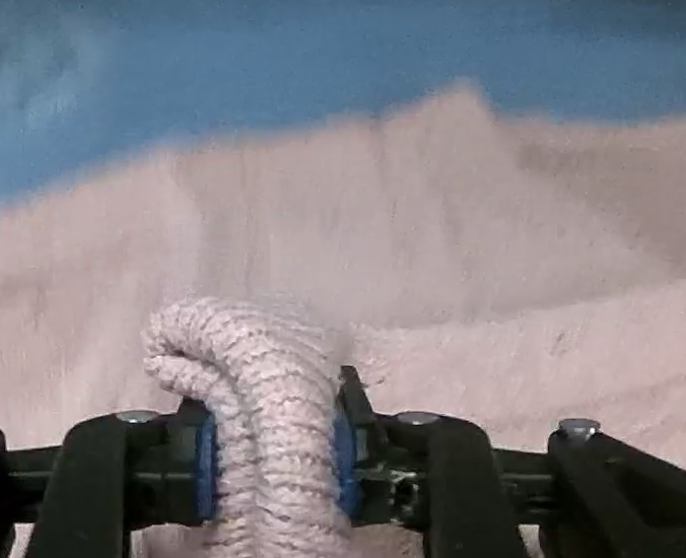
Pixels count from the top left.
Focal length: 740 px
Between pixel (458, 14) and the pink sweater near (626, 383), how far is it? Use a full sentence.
The 3D distance between the pink sweater near (626, 383) and pixel (458, 14) comes to 27.1 cm.
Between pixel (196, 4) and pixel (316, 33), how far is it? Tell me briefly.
The 3D distance between pixel (316, 33) and pixel (196, 4) comes to 8.8 cm.
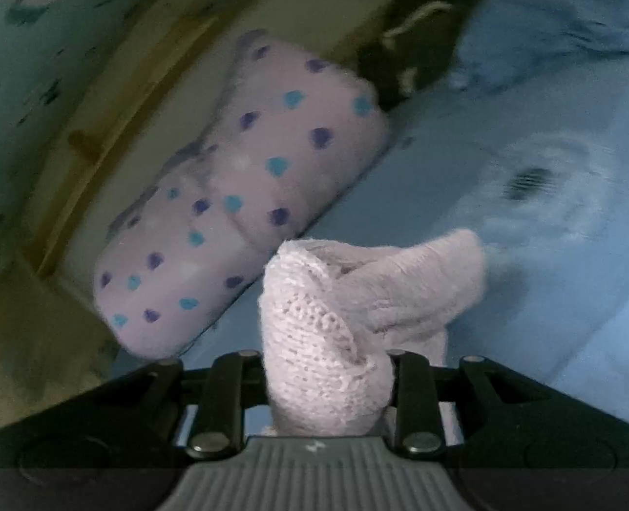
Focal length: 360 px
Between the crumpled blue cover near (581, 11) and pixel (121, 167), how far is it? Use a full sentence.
The 3D distance between pixel (121, 167) and the crumpled blue cover near (581, 11) comes to 148.7 cm.
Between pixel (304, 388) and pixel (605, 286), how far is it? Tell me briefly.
The 3D distance between pixel (605, 286) and pixel (304, 388) comes to 20.4 cm.
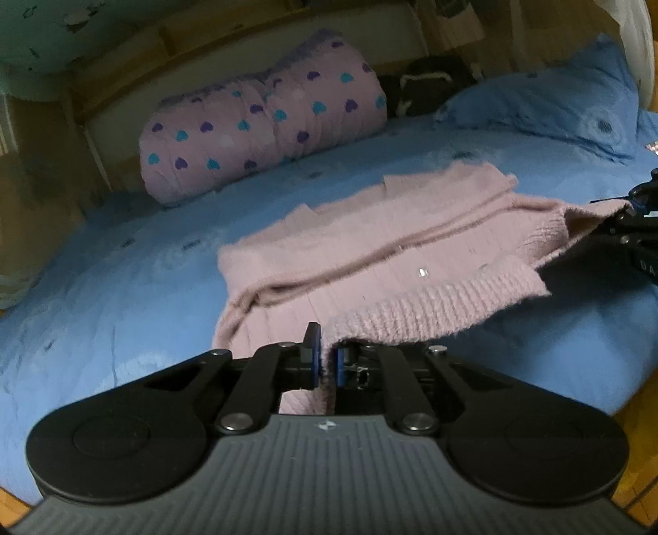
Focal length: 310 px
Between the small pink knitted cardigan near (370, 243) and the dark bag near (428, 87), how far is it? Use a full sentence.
The 3D distance between the dark bag near (428, 87) and the small pink knitted cardigan near (370, 243) comes to 112.4 cm.
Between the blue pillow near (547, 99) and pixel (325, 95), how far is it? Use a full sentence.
The 3D distance between pixel (325, 95) and the blue pillow near (547, 99) comes to 65.7 cm.
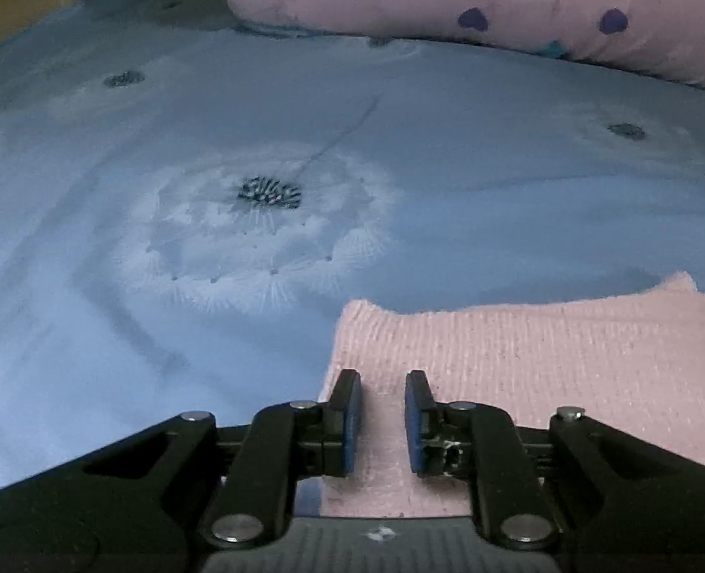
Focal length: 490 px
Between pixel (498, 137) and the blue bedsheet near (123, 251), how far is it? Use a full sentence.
The 3D distance between the blue bedsheet near (123, 251) and pixel (498, 137) comes to 30.4 cm.
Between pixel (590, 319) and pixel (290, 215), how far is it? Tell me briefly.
The 3D distance between pixel (290, 215) and pixel (590, 319) comes to 18.0 cm.
